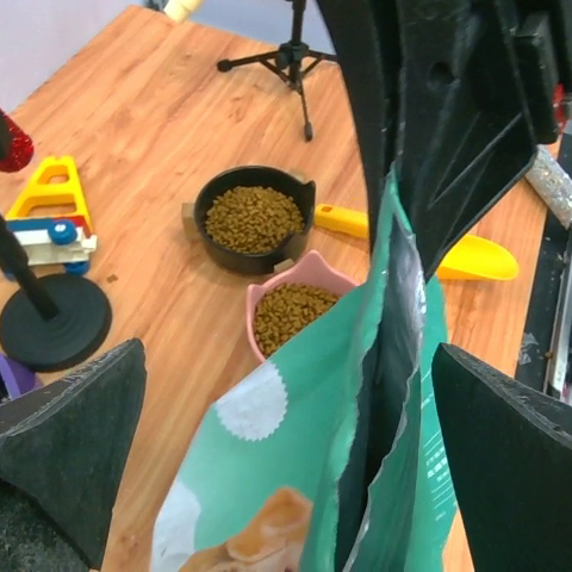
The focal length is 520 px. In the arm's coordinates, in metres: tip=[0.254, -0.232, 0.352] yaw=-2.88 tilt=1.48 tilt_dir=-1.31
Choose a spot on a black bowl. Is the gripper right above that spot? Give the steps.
Black bowl: at (254, 265)
Spot straight below the gripper: (289, 535)
Offset right in the picture: about -0.038 m
Offset up in the picture: about 0.252 m
Picture right, in the arm's axes = (cos(yaw), sin(yaw)) = (cos(-2.88), sin(-2.88)) = (-0.966, -0.259)
Picture up, in the arm's axes = (-sin(yaw), cos(yaw)) = (0.259, -0.966)
Move = offset right * picture right + offset up * picture up = -0.038 * (-0.966, -0.259) + 0.252 * (0.259, -0.966) = (0.102, -0.234) m
Goal = tip + move = (0.254, -0.232) + (0.102, -0.234) = (0.356, -0.466) m
Distance to move = sqrt(0.102^2 + (-0.234)^2) = 0.255 m
Lined up (within 0.02 m)? 0.255 >= 0.02, so no
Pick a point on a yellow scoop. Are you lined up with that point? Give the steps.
Yellow scoop: at (476, 261)
Spot straight below the gripper: (289, 535)
Offset right in the picture: about 0.192 m
Offset up in the picture: about 0.254 m
Picture right, in the arm's axes = (cos(yaw), sin(yaw)) = (cos(-2.88), sin(-2.88)) = (-0.966, -0.259)
Picture up, in the arm's axes = (-sin(yaw), cos(yaw)) = (0.259, -0.966)
Move = offset right * picture right + offset up * picture up = 0.192 * (-0.966, -0.259) + 0.254 * (0.259, -0.966) = (-0.120, -0.295) m
Goal = tip + move = (0.254, -0.232) + (-0.120, -0.295) = (0.134, -0.527) m
Distance to move = sqrt((-0.120)^2 + (-0.295)^2) = 0.318 m
Lined up (within 0.02 m)? 0.318 >= 0.02, so no
